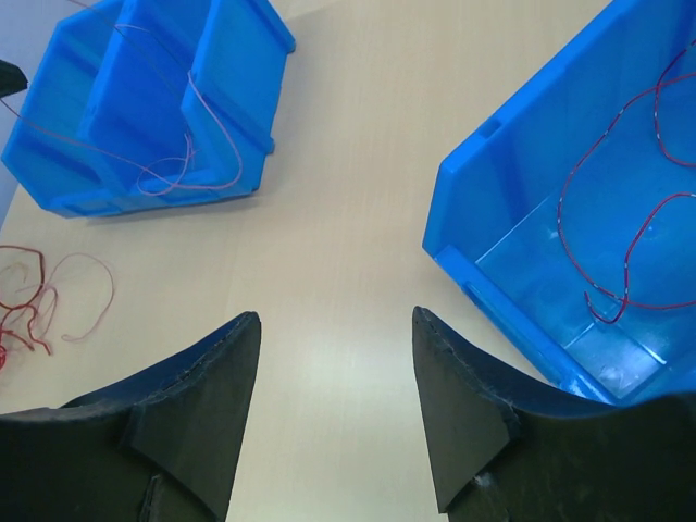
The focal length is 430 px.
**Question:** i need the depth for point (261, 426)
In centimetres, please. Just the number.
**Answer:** 34.9

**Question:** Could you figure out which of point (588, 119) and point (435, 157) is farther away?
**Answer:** point (435, 157)

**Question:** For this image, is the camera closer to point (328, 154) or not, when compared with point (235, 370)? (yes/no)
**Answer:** no

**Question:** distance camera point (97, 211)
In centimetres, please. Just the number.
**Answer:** 50.2

